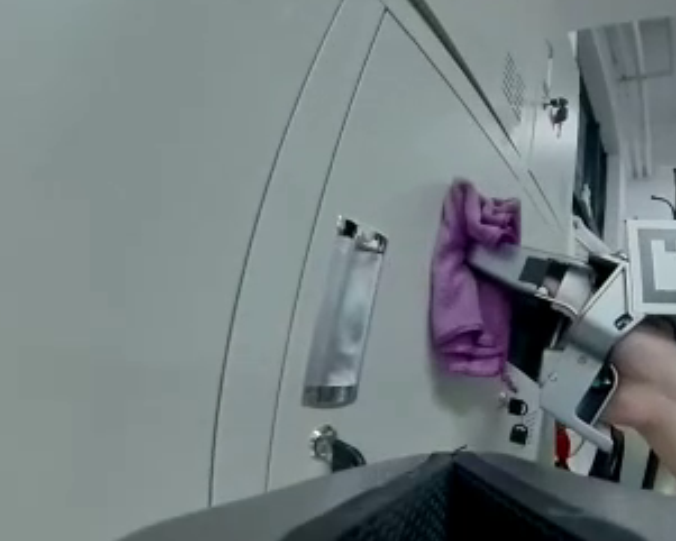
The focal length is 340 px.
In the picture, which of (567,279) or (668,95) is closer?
(567,279)

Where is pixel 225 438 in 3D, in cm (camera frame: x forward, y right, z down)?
(15.4, -5.6, 7.7)

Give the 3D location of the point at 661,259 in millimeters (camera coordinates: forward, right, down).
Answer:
(142, 190, -10)

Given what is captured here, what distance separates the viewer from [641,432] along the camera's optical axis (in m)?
0.149

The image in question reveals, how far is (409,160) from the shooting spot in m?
0.234

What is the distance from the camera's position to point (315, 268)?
187 mm

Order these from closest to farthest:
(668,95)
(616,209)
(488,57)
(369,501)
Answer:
(369,501) < (488,57) < (668,95) < (616,209)

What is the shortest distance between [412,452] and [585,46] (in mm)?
5270

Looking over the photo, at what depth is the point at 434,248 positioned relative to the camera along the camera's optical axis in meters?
0.260

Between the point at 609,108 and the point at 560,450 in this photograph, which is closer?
the point at 560,450

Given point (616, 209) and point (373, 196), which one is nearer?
point (373, 196)

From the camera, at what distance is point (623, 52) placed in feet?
10.291

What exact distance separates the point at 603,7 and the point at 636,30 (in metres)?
3.558

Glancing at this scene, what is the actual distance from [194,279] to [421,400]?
19.6 centimetres

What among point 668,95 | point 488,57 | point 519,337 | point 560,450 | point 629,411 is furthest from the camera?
point 668,95

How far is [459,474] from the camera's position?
8.7 cm

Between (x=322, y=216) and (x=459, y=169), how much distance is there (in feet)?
0.515

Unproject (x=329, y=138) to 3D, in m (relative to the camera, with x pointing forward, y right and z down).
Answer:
(0.187, -0.007, -0.073)

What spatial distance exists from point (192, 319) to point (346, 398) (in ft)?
0.346

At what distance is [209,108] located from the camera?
145 mm

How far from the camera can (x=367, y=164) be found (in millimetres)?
208

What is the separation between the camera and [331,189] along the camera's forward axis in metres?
0.191

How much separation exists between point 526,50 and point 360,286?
0.432 m
